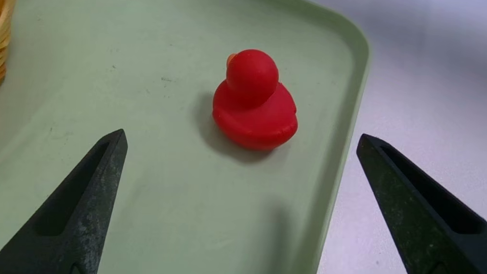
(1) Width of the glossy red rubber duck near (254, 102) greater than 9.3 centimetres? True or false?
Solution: False.
